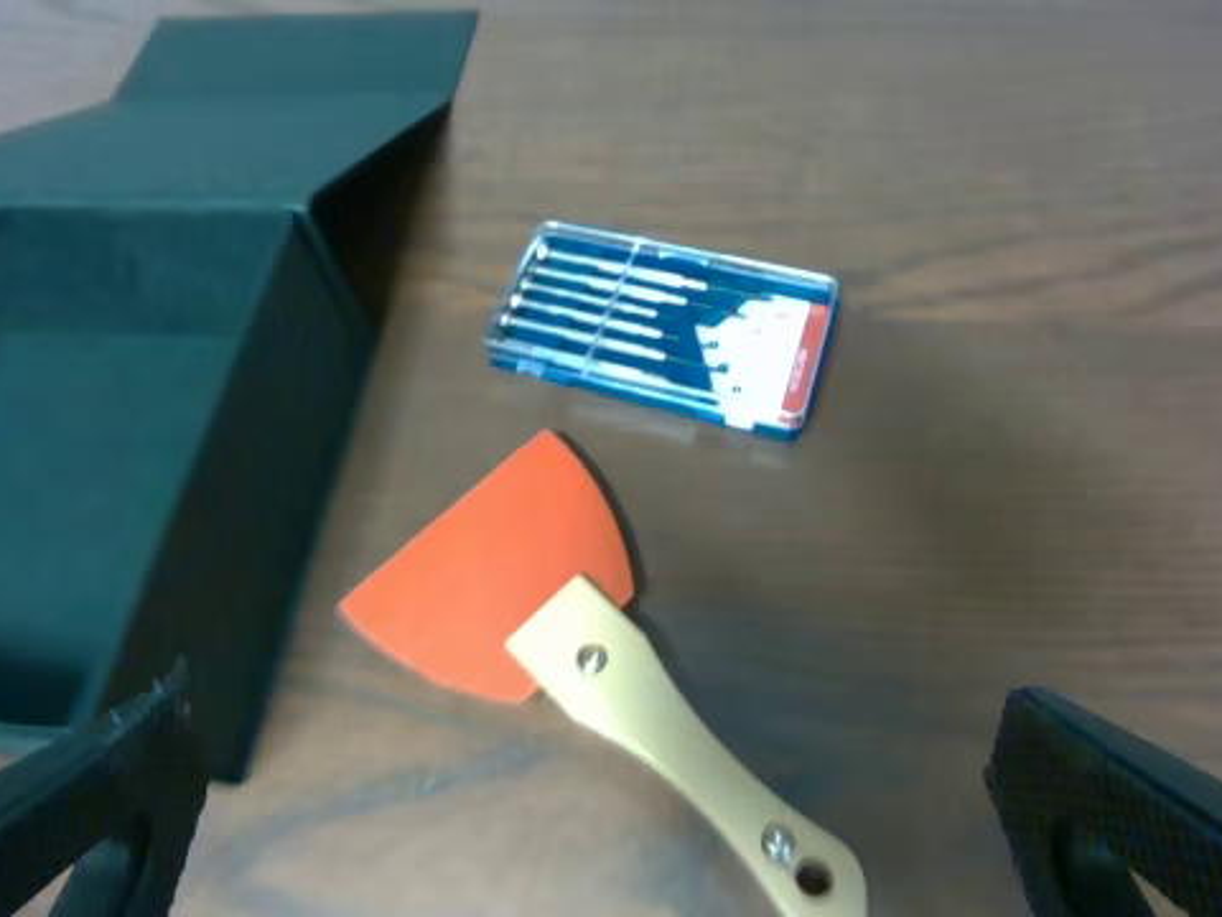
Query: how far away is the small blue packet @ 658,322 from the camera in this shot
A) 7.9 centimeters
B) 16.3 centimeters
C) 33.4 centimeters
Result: C) 33.4 centimeters
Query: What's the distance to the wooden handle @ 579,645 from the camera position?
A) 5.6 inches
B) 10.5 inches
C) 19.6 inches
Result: B) 10.5 inches
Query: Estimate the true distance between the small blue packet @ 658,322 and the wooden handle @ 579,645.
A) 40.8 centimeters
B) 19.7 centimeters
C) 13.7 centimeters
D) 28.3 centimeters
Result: C) 13.7 centimeters
